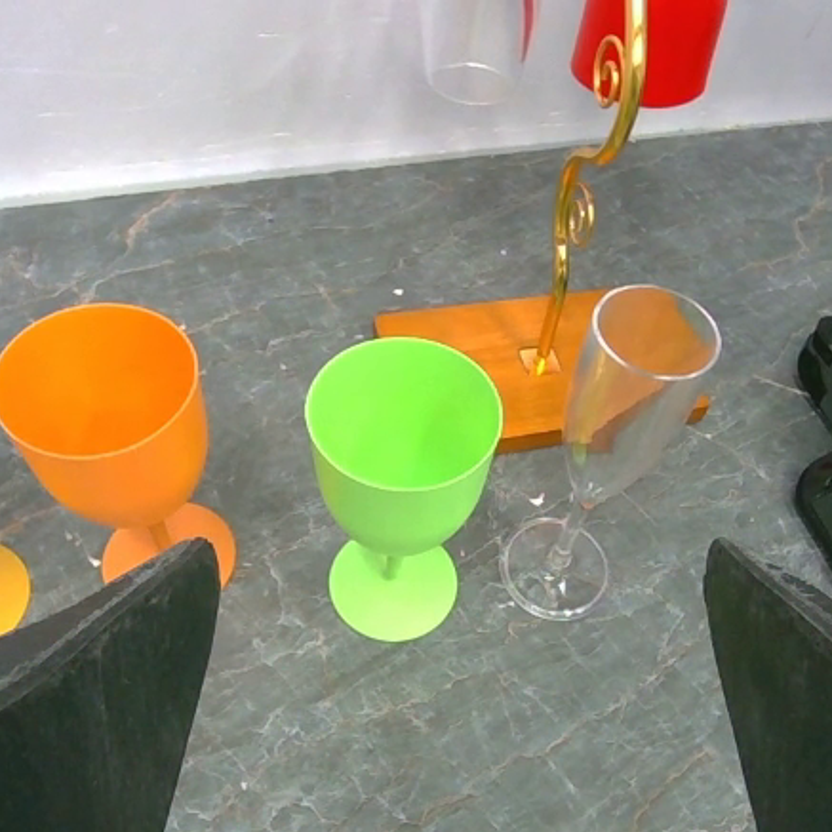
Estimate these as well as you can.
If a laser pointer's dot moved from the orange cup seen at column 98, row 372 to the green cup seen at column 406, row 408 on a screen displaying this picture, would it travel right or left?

Right

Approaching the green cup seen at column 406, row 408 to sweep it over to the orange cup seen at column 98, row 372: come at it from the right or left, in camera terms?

Right

